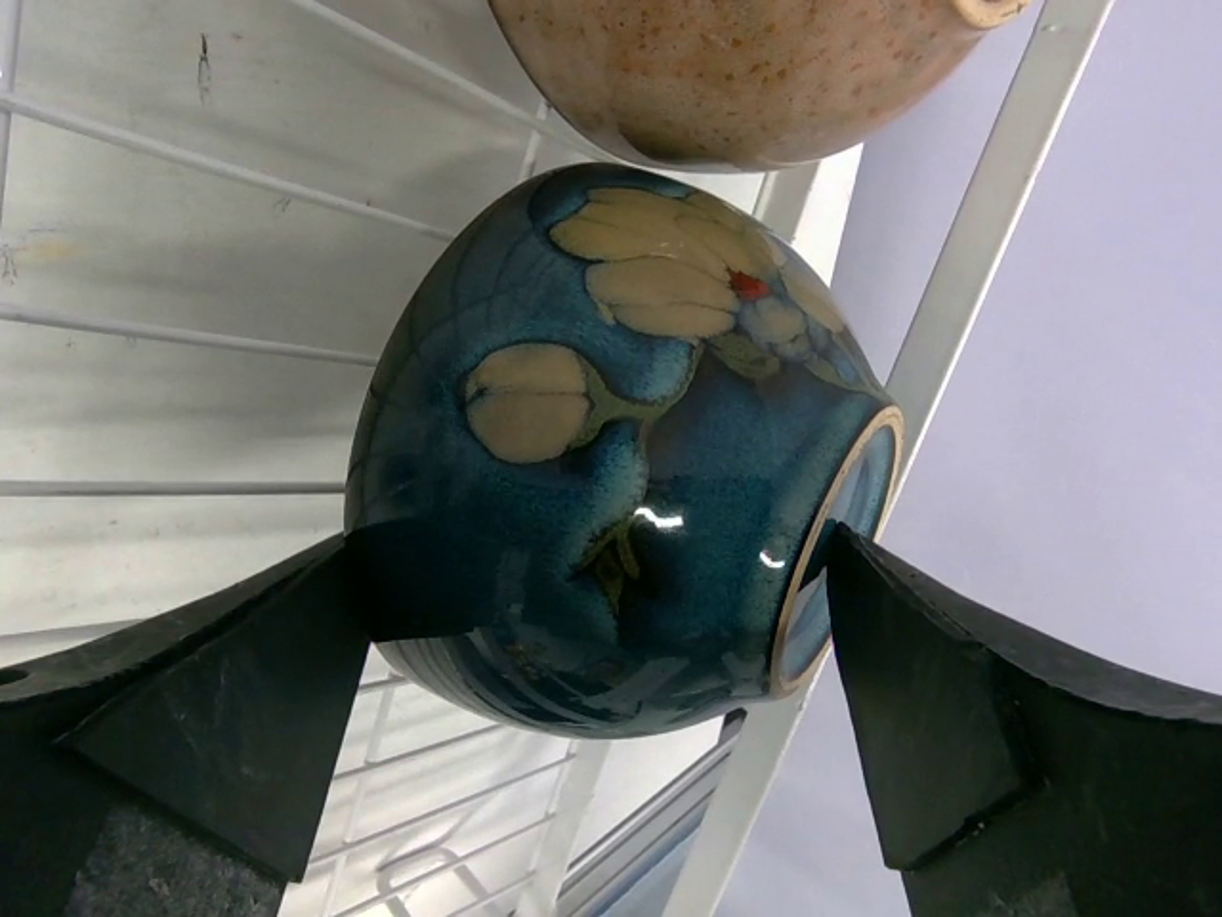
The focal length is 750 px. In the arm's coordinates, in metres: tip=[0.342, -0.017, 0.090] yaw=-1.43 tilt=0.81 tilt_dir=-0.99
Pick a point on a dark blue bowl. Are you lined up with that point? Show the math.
Dark blue bowl: pixel (625, 415)
Spot straight below the gripper: (598, 547)
Offset right in the picture ≈ -0.010 m (measured parallel to the ground, though from here the point appears right of the landing spot)
Offset up in the picture ≈ 0.042 m
Picture right, in the arm's axes = (cos(yaw), sin(yaw)) = (cos(-1.43), sin(-1.43)) = (0.140, -0.990)
Picture up, in the arm's axes = (-sin(yaw), cos(yaw)) = (0.990, 0.140)
Move = offset right · picture right + offset up · picture up = -0.010 · (0.140, -0.990) + 0.042 · (0.990, 0.140) = (0.040, 0.016) m
Target = tip + move = (0.342, -0.017) + (0.040, 0.016) = (0.382, -0.001) m
Length of the move = √(0.040² + 0.016²) = 0.043 m
Lined up (within 0.02 m)? 0.043 ≥ 0.02, so no
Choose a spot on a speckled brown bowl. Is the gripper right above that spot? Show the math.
Speckled brown bowl: pixel (676, 85)
Spot straight below the gripper: (598, 547)
Offset right in the picture ≈ 0.028 m
Offset up in the picture ≈ 0.081 m
Picture right, in the arm's axes = (cos(yaw), sin(yaw)) = (cos(-1.43), sin(-1.43)) = (0.140, -0.990)
Picture up, in the arm's axes = (-sin(yaw), cos(yaw)) = (0.990, 0.140)
Move = offset right · picture right + offset up · picture up = 0.028 · (0.140, -0.990) + 0.081 · (0.990, 0.140) = (0.084, -0.016) m
Target = tip + move = (0.342, -0.017) + (0.084, -0.016) = (0.426, -0.033) m
Length of the move = √(0.084² + (-0.016)²) = 0.086 m
Lined up (within 0.02 m)? 0.086 ≥ 0.02, so no
